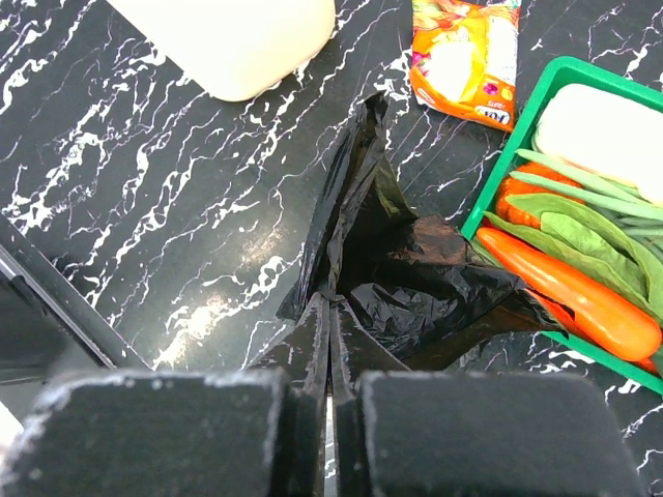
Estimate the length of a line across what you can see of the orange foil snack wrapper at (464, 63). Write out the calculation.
True size ≈ 11.0 cm
Opposite edges: (413, 62), (516, 65)
Size in the image = √((516 − 413)² + (65 − 62)²) = 103 px
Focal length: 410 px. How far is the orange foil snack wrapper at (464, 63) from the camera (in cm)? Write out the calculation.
Depth = focal length × true size ÷ size in the image = 410 × 11.0 ÷ 103 = 43.8 cm
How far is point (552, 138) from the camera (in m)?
0.385
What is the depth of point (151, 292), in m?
0.486
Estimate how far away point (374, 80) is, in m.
0.469
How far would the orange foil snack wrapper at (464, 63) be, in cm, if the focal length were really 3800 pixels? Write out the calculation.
Depth = focal length × true size ÷ size in the image = 3800 × 11.0 ÷ 103 = 405.8 cm
